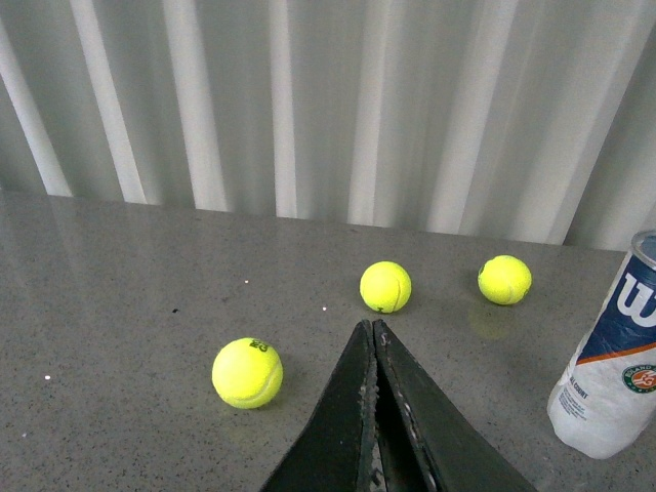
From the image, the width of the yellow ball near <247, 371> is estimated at 64 mm.
